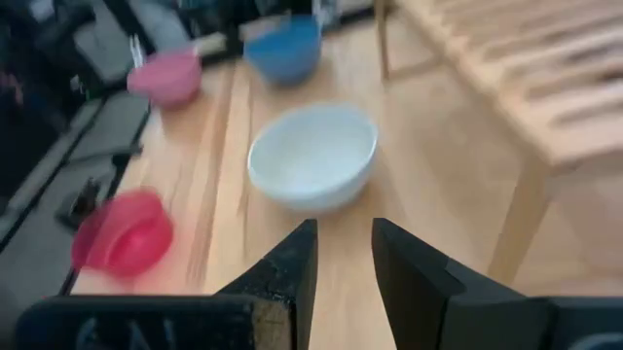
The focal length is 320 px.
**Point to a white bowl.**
(x=313, y=155)

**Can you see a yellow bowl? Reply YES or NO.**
NO.

